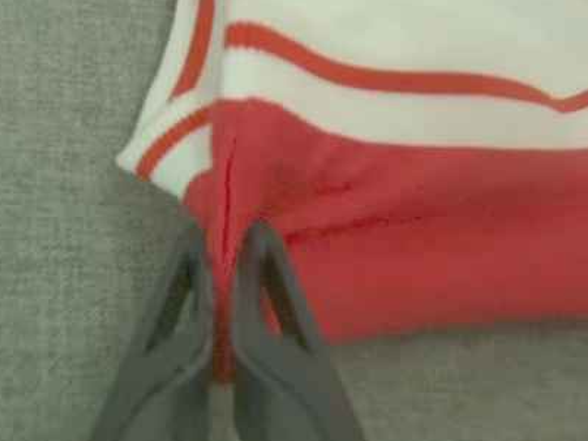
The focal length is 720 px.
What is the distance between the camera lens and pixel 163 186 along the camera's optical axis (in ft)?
0.399

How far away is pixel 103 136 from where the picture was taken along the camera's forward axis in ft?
0.434

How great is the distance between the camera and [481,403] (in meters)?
0.129

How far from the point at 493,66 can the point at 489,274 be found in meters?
0.051

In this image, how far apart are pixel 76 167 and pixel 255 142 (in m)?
0.034

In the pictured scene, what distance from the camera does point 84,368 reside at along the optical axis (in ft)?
0.347

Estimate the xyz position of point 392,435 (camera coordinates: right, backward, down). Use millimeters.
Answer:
(16, -119, 36)

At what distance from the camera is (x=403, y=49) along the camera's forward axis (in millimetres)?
153

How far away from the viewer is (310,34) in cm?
14.5

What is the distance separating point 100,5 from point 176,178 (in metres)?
0.059

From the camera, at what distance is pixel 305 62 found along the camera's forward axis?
0.138m

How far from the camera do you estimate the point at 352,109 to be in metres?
0.134

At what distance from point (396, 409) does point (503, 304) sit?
1.20 inches

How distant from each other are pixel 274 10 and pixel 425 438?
88 mm

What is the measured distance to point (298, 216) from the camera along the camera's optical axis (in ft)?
0.402

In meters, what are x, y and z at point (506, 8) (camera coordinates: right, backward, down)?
(0.051, -0.176, -0.051)

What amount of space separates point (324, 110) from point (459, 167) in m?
0.028

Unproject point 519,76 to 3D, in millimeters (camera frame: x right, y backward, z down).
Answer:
(49, -160, -31)
